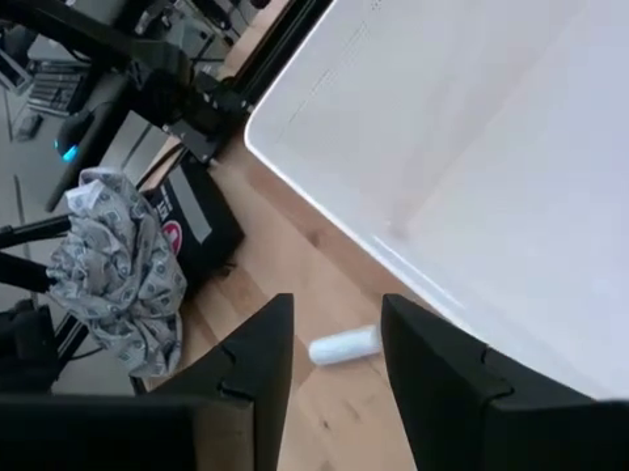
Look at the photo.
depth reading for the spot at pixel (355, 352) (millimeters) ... 417
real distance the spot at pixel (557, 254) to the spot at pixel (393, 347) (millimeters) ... 320
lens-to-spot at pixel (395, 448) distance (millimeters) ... 379
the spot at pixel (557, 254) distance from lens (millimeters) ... 359
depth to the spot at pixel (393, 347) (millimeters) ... 97
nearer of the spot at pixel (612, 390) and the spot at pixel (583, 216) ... spot at pixel (612, 390)
